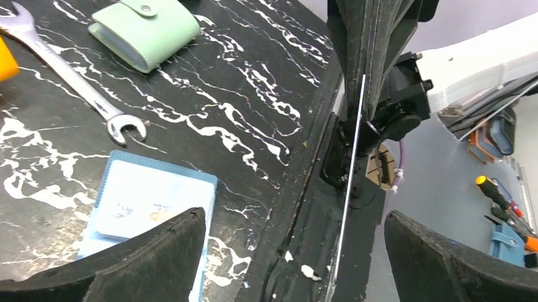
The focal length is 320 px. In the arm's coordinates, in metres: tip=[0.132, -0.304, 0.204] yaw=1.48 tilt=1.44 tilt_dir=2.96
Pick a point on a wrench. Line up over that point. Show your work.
Wrench: pixel (15, 24)
Spot straight below the gripper: (181, 289)
Offset right in the image ≈ -0.199 m
Offset up in the image ≈ 0.219 m
Image right, in the arm's axes = (cos(yaw), sin(yaw)) = (cos(1.48), sin(1.48)) = (0.091, 0.996)
Image up, in the arm's axes = (-sin(yaw), cos(yaw)) = (-0.996, 0.091)
Move = offset right × image right + offset up × image up = -0.199 × (0.091, 0.996) + 0.219 × (-0.996, 0.091) = (-0.236, -0.178) m
Target = tip + move = (0.132, -0.304) + (-0.236, -0.178) = (-0.104, -0.482) m
Distance to move = √((-0.236)² + (-0.178)²) = 0.296 m
Lined up already (within 0.02 m)? 0.296 ≥ 0.02, so no
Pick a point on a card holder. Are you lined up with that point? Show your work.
Card holder: pixel (145, 26)
Spot straight below the gripper: (181, 289)
Offset right in the image ≈ -0.097 m
Offset up in the image ≈ 0.263 m
Image right, in the arm's axes = (cos(yaw), sin(yaw)) = (cos(1.48), sin(1.48)) = (0.091, 0.996)
Image up, in the arm's axes = (-sin(yaw), cos(yaw)) = (-0.996, 0.091)
Move = offset right × image right + offset up × image up = -0.097 × (0.091, 0.996) + 0.263 × (-0.996, 0.091) = (-0.271, -0.073) m
Target = tip + move = (0.132, -0.304) + (-0.271, -0.073) = (-0.139, -0.377) m
Distance to move = √((-0.271)² + (-0.073)²) = 0.281 m
Lined up (within 0.02 m)? 0.281 ≥ 0.02, so no
